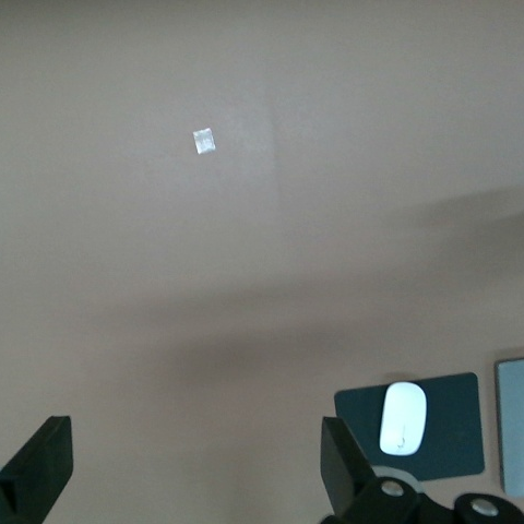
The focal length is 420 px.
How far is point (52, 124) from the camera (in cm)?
57.6
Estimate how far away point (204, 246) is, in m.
0.59
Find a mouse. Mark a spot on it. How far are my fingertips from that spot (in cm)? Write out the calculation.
Where the fingertips would meet: at (197, 426), depth ≈ 16.4 cm
Mouse: at (403, 420), depth ≈ 60.4 cm
Ahead = object depth − fingertip depth = 60.4 − 16.4 = 44.0 cm
Right of the fingertips ≈ 26.8 cm
Down from the fingertips ≈ 15.9 cm
Straight-line distance = √(ahead² + right² + down²) = √(44.0² + 26.8² + 15.9²) = 53.9 cm
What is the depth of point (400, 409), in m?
0.60
